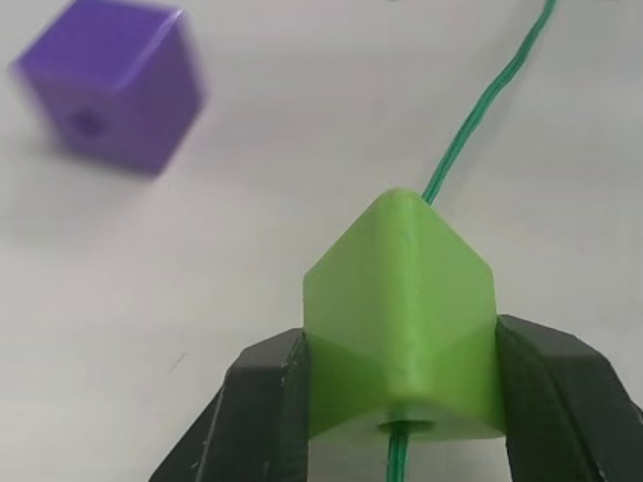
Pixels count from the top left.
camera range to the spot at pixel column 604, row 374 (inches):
2.8
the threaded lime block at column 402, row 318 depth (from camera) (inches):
3.1
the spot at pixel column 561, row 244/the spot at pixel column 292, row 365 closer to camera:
spot at pixel column 292, row 365
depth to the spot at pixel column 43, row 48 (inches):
5.7
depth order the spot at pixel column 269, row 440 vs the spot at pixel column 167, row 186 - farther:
spot at pixel column 167, row 186
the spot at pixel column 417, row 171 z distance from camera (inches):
5.9
